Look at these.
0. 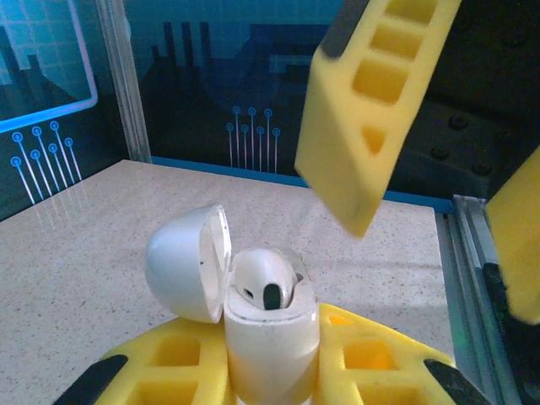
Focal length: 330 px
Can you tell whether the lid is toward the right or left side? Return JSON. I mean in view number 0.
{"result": "left"}

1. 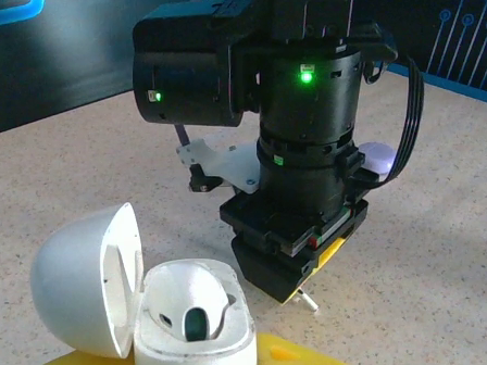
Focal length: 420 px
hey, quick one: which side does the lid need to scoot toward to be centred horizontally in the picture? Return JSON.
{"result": "right"}

